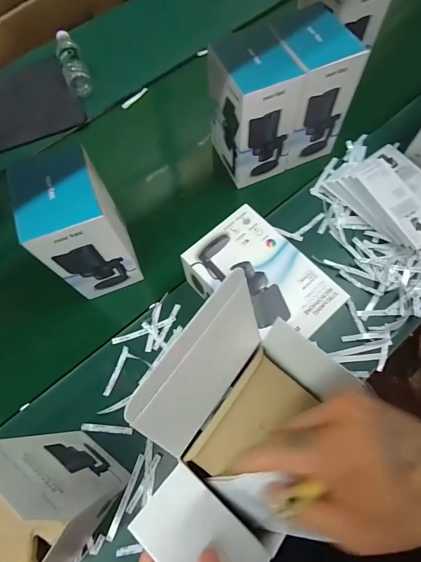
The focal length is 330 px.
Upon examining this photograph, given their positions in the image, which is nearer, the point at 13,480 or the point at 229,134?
the point at 13,480

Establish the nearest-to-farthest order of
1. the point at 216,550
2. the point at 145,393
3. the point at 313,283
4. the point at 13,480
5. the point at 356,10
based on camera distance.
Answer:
the point at 145,393 < the point at 216,550 < the point at 13,480 < the point at 313,283 < the point at 356,10

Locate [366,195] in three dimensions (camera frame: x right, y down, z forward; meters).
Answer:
(0.308, -0.168, 0.648)

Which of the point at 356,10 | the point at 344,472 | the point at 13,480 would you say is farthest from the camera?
the point at 356,10

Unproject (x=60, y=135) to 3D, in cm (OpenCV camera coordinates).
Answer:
(-36.9, -35.7, 80.8)

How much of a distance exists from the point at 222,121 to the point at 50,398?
0.607 meters

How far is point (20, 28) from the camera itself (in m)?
0.957

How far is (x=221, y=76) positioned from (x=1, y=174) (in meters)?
0.524

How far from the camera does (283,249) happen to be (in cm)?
53.6

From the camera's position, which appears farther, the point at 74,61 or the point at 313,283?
the point at 74,61

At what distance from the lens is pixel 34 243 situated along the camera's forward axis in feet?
1.463

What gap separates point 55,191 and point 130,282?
22.7 centimetres

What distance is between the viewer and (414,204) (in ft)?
2.101

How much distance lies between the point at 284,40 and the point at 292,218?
1.012 feet

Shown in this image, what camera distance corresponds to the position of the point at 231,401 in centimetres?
34.4

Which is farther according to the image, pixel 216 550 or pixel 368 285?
pixel 368 285

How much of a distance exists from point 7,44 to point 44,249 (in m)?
0.902

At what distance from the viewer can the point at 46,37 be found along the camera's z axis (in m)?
1.019

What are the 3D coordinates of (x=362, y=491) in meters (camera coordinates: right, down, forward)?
(0.082, 0.113, 0.177)

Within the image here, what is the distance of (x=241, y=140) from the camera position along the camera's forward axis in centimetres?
60.5

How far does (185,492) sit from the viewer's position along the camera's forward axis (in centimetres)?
29.2

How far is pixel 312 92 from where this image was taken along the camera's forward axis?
1.881 feet

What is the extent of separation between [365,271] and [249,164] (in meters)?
0.314
